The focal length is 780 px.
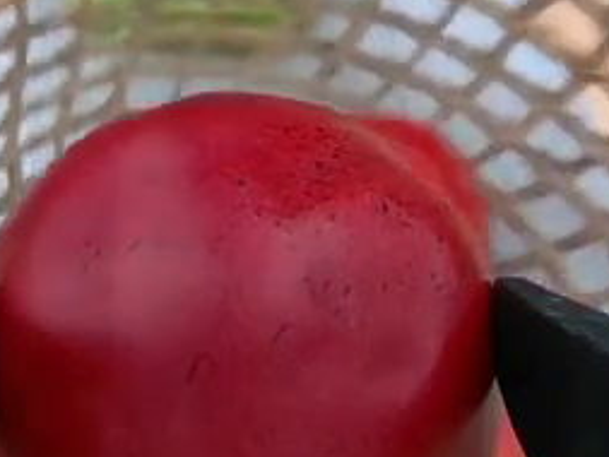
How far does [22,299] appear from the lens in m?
0.095

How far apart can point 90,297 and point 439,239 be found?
4.5cm

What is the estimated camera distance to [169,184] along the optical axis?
96mm

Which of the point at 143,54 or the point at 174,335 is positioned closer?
the point at 174,335

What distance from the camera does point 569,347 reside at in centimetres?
9.5

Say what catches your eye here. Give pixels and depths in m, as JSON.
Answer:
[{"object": "red apple", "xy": [241, 335], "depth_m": 0.092}]

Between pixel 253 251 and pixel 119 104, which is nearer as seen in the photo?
pixel 253 251

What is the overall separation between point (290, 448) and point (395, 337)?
18 mm

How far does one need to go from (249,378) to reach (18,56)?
0.229 m

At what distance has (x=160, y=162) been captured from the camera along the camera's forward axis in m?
0.098

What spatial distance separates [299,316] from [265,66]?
0.234 m

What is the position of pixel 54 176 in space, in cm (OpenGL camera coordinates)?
(-3.4, 0.7, -10.2)

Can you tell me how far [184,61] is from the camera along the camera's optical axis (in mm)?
311

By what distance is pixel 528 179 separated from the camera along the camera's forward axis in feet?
0.978

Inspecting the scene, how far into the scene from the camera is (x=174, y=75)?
1.033 ft

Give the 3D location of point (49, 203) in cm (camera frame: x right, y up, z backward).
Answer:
(-3.3, 0.3, -9.9)

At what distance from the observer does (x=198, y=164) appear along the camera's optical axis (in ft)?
0.321
